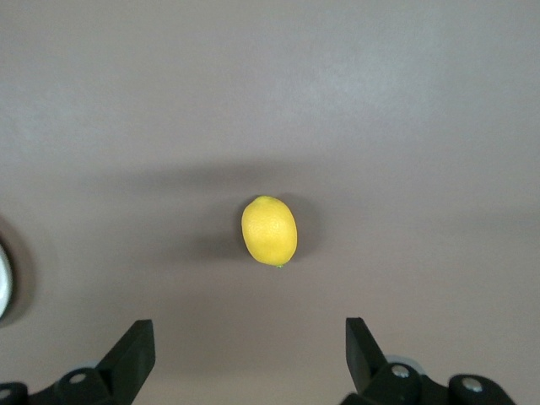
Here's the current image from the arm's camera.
Tell me how to nudge the arm so it's aiming right at the lemon. Roughly is fine. Answer: right: 1 cm, up: 1 cm
What's the forward offset of the lemon from the fingertips along the tool axis? Roughly is fine. Answer: 21 cm
